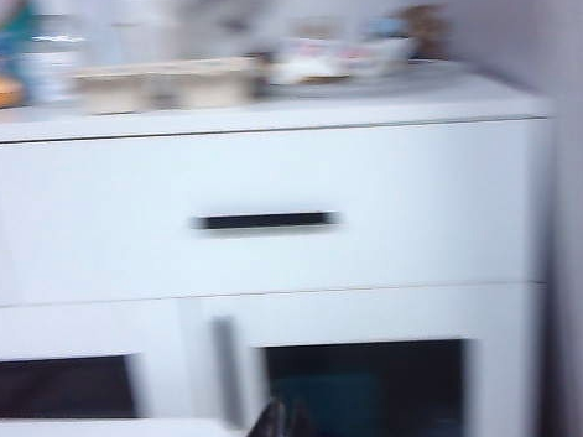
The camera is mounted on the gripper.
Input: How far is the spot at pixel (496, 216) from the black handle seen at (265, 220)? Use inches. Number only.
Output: 10.2
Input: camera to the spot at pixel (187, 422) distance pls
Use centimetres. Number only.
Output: 64.7
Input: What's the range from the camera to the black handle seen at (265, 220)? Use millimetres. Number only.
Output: 622
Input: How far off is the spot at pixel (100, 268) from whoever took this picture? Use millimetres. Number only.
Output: 667
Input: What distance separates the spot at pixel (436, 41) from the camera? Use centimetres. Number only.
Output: 91.3
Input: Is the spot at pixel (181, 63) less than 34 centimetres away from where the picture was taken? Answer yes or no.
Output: no
